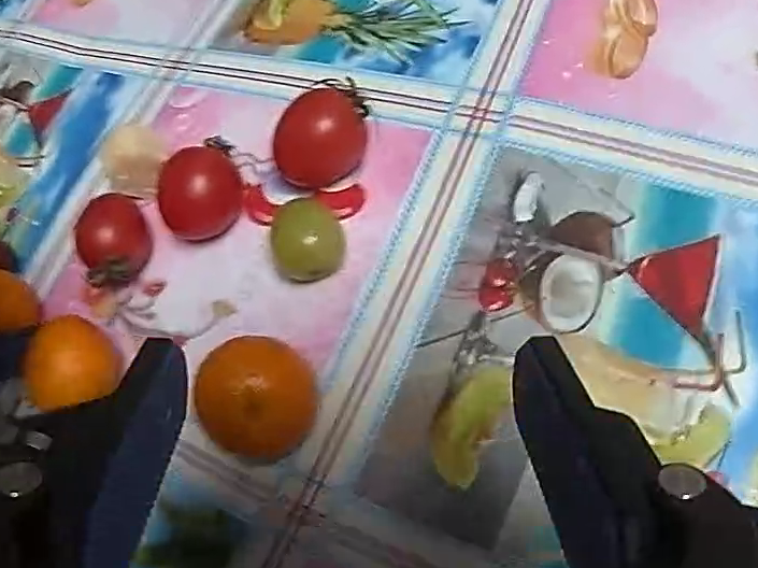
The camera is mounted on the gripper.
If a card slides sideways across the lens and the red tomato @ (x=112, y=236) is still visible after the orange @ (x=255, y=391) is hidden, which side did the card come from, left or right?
Right.
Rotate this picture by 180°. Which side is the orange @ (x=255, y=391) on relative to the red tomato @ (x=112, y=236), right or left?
Left.
